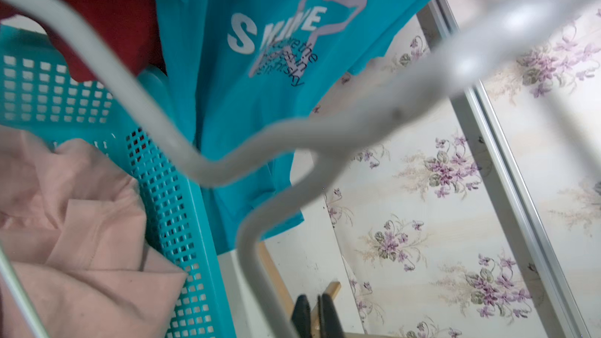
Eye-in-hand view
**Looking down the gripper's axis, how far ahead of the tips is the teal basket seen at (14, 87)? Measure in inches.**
7 in

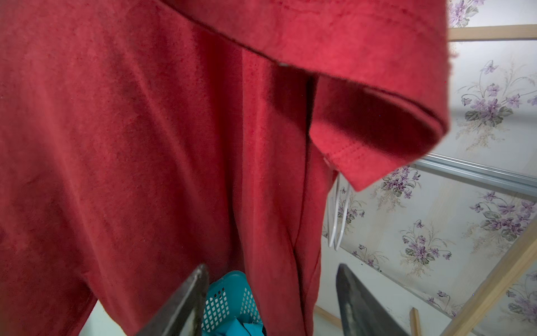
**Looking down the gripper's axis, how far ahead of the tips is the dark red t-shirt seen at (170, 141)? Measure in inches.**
4 in

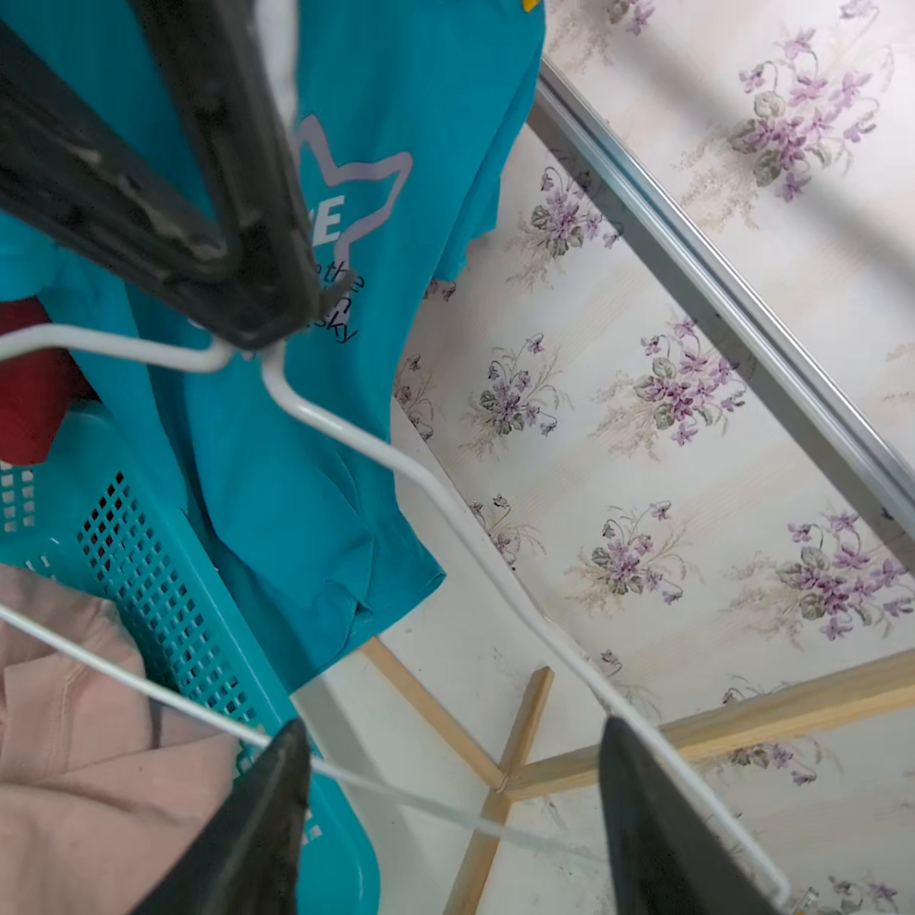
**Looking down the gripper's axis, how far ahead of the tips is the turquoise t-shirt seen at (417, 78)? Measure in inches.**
12 in

